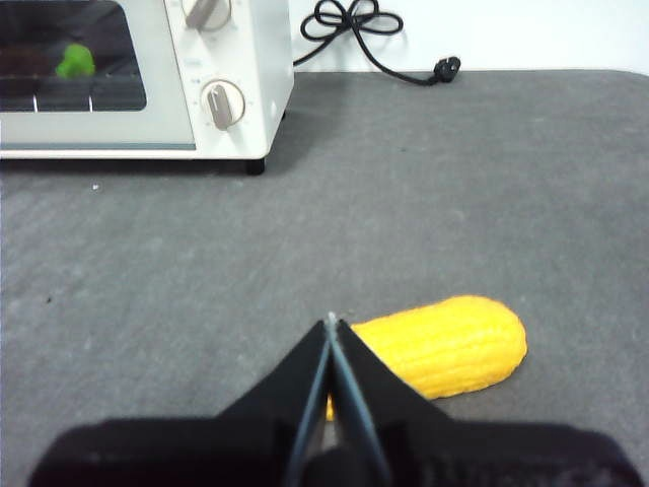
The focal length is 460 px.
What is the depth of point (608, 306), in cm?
29.7
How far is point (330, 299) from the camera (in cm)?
30.5
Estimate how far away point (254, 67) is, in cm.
36.9
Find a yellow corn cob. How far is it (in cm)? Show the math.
Location: (456, 345)
Endpoints: (432, 305), (456, 393)
Apparent size = √((456 − 432)² + (393 − 305)²) = 91 px
True size ≈ 4.5 cm
Depth = focal length × true size ÷ apparent size = 460 × 4.5 ÷ 91 = 22.7 cm
